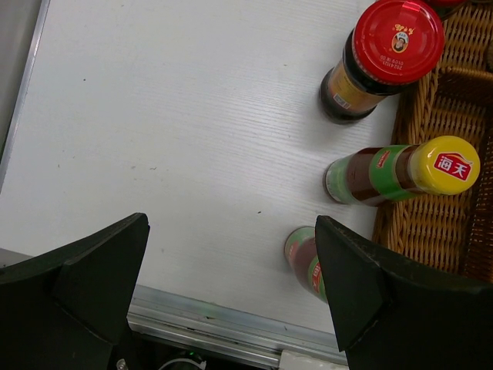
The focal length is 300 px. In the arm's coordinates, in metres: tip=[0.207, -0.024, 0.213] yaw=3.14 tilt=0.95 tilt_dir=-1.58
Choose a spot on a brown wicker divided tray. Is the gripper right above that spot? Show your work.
Brown wicker divided tray: at (444, 233)
Going straight down, the gripper lands at: (236, 214)
Offset right in the picture ≈ 0.235 m
Offset up in the picture ≈ -0.022 m
Picture right, in the arm's axes = (cos(yaw), sin(yaw)) = (cos(3.14), sin(3.14)) = (-1.000, 0.002)
Picture up, in the arm's axes = (-sin(yaw), cos(yaw)) = (-0.002, -1.000)
Move = offset right × picture right + offset up × picture up = 0.235 × (-1.000, 0.002) + (-0.022) × (-0.002, -1.000) = (-0.235, 0.022) m
Target = tip + move = (0.207, -0.024) + (-0.235, 0.022) = (-0.028, -0.002) m
Distance to move = √((-0.235)² + 0.022²) = 0.236 m
Lined up (within 0.02 m)? 0.236 ≥ 0.02, so no
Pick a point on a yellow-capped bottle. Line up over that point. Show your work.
Yellow-capped bottle: at (373, 176)
Going straight down, the gripper lands at: (236, 214)
Offset right in the picture ≈ 0.102 m
Offset up in the picture ≈ 0.029 m
Picture right, in the arm's axes = (cos(yaw), sin(yaw)) = (cos(3.14), sin(3.14)) = (-1.000, 0.002)
Picture up, in the arm's axes = (-sin(yaw), cos(yaw)) = (-0.002, -1.000)
Move = offset right × picture right + offset up × picture up = 0.102 × (-1.000, 0.002) + 0.029 × (-0.002, -1.000) = (-0.102, -0.029) m
Target = tip + move = (0.207, -0.024) + (-0.102, -0.029) = (0.105, -0.053) m
Distance to move = √((-0.102)² + (-0.029)²) = 0.106 m
Lined up before the move (within 0.02 m)? 0.106 ≥ 0.02, so no
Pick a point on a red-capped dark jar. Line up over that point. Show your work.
Red-capped dark jar: at (394, 44)
Going straight down, the gripper lands at: (236, 214)
Offset right in the picture ≈ 0.119 m
Offset up in the picture ≈ 0.126 m
Picture right, in the arm's axes = (cos(yaw), sin(yaw)) = (cos(3.14), sin(3.14)) = (-1.000, 0.002)
Picture up, in the arm's axes = (-sin(yaw), cos(yaw)) = (-0.002, -1.000)
Move = offset right × picture right + offset up × picture up = 0.119 × (-1.000, 0.002) + 0.126 × (-0.002, -1.000) = (-0.119, -0.126) m
Target = tip + move = (0.207, -0.024) + (-0.119, -0.126) = (0.088, -0.150) m
Distance to move = √((-0.119)² + (-0.126)²) = 0.173 m
Lined up before the move (within 0.02 m)? 0.173 ≥ 0.02, so no
